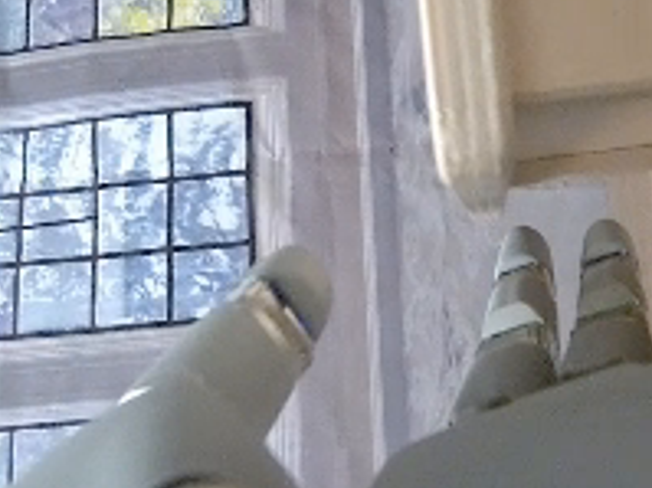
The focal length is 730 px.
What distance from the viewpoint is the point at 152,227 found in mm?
664

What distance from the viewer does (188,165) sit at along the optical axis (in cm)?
66.1

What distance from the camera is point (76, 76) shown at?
2.295ft

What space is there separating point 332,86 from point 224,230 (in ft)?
0.473

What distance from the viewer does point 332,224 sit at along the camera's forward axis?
62.8 cm

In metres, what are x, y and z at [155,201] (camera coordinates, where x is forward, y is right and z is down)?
(0.666, -0.136, -0.036)

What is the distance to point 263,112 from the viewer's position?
2.132 ft

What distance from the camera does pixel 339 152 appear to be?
63.3cm

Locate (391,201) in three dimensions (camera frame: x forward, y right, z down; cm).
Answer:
(62.1, 5.9, -3.4)

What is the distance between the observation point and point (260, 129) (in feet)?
2.129

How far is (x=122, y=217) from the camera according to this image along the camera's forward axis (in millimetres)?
672

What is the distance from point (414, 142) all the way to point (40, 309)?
0.337m

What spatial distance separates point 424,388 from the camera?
60.3 centimetres

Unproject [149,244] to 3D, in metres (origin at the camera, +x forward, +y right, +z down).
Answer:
(0.663, -0.139, -0.003)
